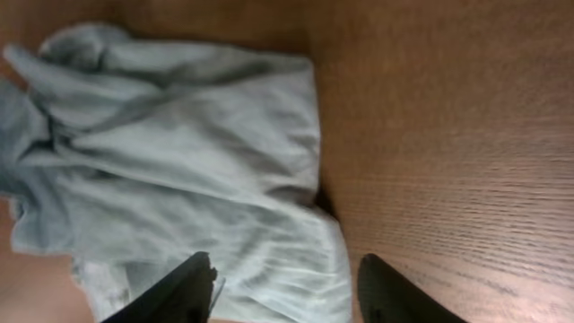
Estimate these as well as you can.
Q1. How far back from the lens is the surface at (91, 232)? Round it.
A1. 28 cm

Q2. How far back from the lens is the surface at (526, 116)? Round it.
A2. 14 cm

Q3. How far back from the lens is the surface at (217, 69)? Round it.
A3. 20 cm

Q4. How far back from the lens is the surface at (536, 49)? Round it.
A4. 13 cm

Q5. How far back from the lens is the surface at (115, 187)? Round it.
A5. 25 cm

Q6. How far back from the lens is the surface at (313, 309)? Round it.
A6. 21 cm

